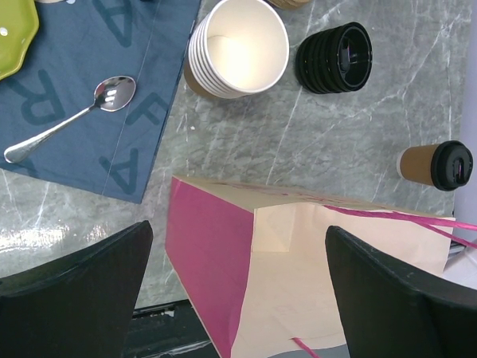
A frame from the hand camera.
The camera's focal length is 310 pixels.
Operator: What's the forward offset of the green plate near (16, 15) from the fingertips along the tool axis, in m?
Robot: 0.274 m.
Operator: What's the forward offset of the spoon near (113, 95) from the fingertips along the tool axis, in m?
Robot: 0.248 m.
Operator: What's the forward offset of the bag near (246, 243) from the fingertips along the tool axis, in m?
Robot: 0.022 m.
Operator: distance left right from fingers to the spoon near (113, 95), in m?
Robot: Left by 0.163 m.
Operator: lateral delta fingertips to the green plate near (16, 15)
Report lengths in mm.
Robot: Left by 249 mm.
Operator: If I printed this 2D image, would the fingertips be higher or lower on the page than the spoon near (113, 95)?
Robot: Lower.
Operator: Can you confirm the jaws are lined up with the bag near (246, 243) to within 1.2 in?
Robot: No.
